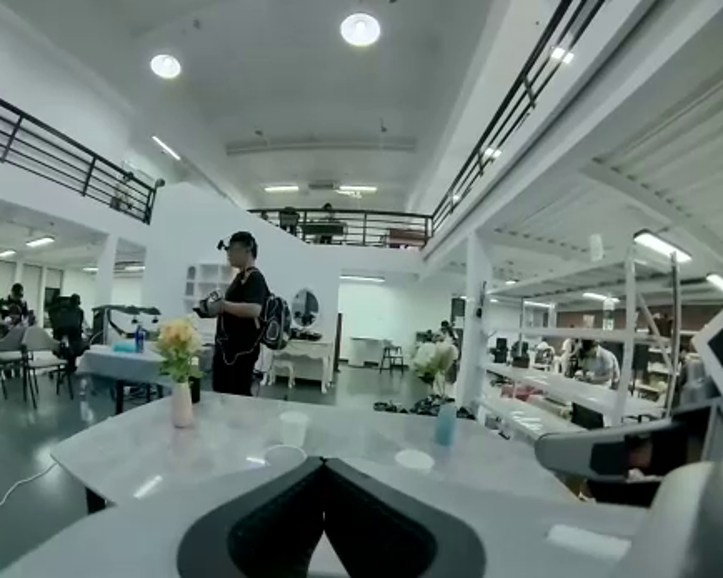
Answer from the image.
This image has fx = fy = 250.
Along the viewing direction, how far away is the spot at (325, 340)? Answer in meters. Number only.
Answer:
3.70
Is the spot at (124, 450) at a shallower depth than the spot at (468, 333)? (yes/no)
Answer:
yes
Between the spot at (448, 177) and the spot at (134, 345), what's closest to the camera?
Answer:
spot at (134, 345)
